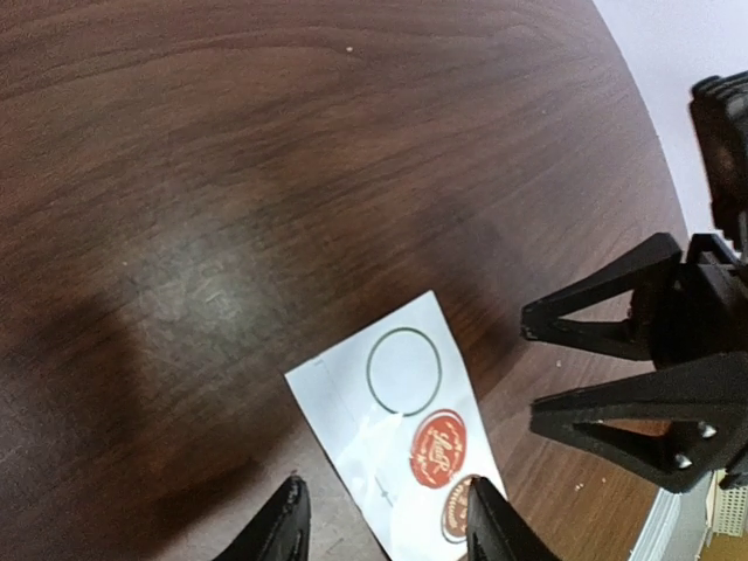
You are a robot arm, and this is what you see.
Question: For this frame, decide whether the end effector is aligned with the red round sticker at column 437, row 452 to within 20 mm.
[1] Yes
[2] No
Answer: [2]

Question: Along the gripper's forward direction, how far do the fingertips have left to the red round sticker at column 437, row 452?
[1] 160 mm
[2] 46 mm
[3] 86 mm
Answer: [2]

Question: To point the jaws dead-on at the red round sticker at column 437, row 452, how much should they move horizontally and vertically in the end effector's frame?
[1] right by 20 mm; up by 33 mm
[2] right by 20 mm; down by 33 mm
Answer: [2]

